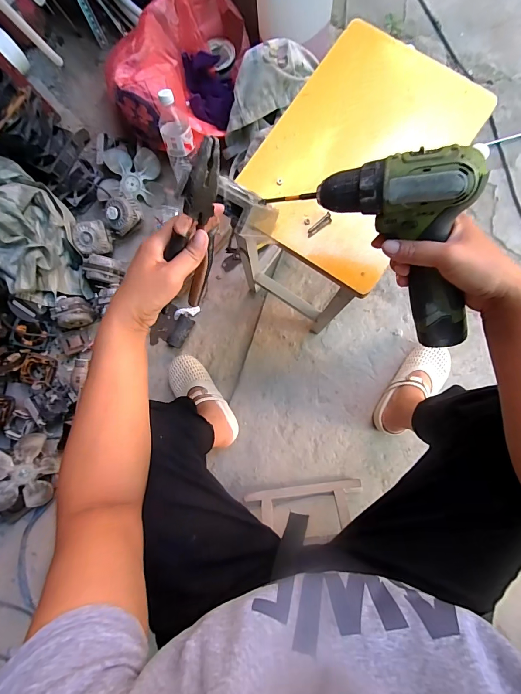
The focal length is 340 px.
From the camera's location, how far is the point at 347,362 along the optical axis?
86.3 centimetres

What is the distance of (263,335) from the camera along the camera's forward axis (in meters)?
0.880

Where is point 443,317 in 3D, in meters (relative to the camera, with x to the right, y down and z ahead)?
(0.189, -0.030, 0.347)

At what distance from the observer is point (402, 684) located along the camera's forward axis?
0.213m

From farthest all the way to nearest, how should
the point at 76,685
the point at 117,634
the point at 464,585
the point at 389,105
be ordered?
the point at 389,105, the point at 464,585, the point at 117,634, the point at 76,685

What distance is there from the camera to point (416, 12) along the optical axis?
0.924 metres

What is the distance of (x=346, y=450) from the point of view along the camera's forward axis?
0.848m

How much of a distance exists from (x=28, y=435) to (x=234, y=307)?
0.625 metres

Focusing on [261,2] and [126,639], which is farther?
[261,2]

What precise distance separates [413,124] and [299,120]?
0.505 feet

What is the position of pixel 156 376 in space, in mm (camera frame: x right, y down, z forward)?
(-279, 80, 904)

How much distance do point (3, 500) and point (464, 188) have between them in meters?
1.059

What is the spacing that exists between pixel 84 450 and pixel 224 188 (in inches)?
11.93

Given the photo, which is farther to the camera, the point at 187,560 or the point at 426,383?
the point at 426,383

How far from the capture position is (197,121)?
0.798 metres

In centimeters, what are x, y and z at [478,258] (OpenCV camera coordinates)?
(19.3, -7.9, 29.8)

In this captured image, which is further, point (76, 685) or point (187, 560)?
point (187, 560)

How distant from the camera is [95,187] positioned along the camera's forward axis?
89.5 cm

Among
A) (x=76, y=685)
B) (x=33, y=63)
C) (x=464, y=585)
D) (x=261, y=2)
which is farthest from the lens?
(x=33, y=63)

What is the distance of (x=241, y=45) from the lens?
0.818 m

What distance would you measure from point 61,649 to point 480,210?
107.9 centimetres

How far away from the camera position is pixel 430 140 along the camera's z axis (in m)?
0.451
